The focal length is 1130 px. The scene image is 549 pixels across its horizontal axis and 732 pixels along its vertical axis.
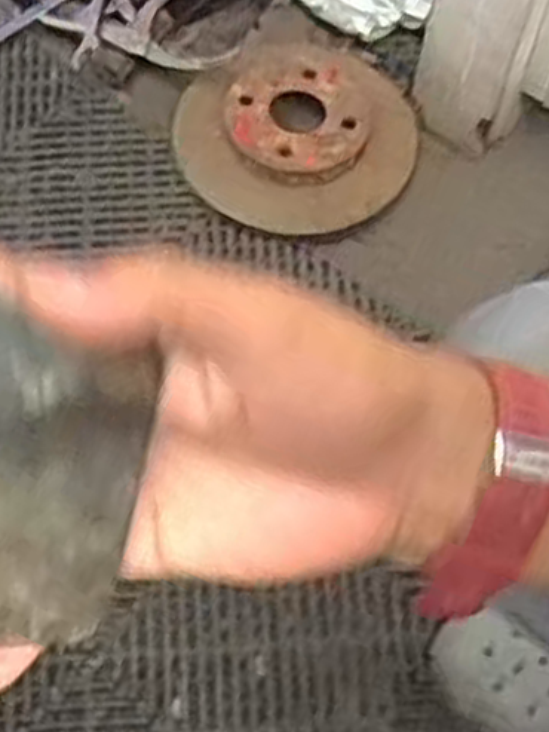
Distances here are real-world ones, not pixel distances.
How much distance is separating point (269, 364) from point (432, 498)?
0.241 feet

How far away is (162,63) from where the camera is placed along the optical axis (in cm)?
108.3

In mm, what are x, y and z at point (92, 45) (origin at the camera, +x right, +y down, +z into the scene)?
(-180, -317, 1095)

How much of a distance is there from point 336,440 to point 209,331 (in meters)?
0.048

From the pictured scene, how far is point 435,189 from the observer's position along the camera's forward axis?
1.095m

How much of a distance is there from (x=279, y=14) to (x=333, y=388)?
2.965 ft

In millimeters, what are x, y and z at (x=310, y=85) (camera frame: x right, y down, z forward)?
(35, -270, 1077)

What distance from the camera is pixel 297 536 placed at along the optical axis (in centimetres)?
33.1

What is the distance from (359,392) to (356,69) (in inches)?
33.84

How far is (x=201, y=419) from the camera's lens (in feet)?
1.005

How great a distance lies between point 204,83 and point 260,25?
0.086 metres

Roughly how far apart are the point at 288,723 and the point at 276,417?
2.065ft

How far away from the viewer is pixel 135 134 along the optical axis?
3.614 feet

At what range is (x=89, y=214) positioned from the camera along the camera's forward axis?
105.8 centimetres

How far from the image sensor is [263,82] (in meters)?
1.069

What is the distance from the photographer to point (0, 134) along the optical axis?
1091 mm

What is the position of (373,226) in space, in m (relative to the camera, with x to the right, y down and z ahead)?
(0.092, -0.131, 1.062)

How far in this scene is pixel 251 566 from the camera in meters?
0.336
